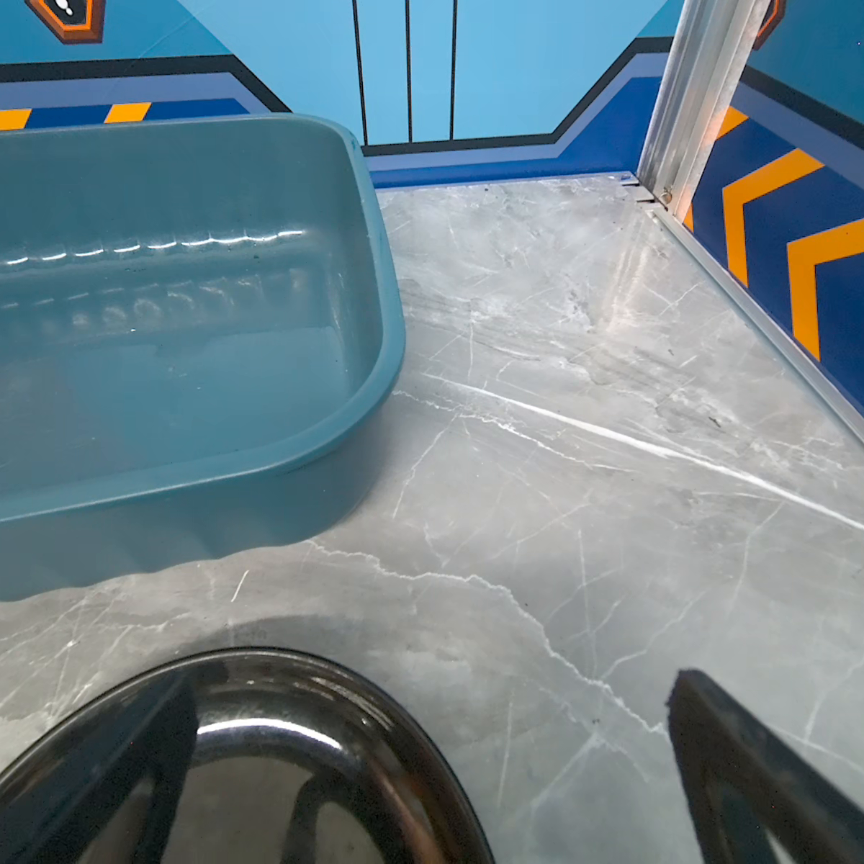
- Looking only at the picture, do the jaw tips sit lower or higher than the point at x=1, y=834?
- The jaw tips are higher in the picture.
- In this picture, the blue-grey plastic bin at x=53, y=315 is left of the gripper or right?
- From what I can see, left.
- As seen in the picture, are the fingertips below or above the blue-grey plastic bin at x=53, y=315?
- The fingertips appear below the blue-grey plastic bin at x=53, y=315 in the picture.
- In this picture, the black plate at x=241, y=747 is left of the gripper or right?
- From what I can see, left.
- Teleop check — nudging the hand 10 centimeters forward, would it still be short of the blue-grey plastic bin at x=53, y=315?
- Yes
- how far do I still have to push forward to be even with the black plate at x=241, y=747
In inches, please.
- About 1.0 inches.
